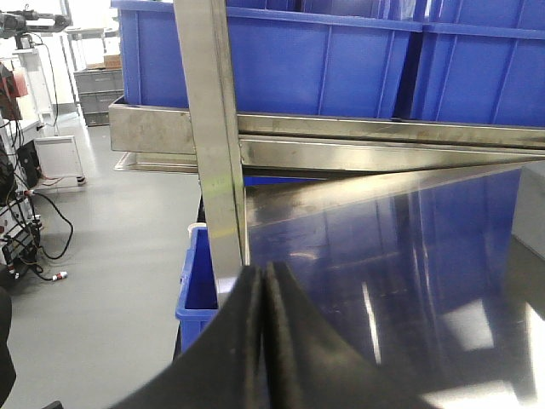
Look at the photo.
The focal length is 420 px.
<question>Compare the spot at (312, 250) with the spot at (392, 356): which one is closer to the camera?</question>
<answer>That would be the spot at (392, 356).</answer>
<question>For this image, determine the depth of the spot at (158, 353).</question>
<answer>Around 141.9cm.</answer>
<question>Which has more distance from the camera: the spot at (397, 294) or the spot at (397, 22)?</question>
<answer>The spot at (397, 22) is more distant.</answer>
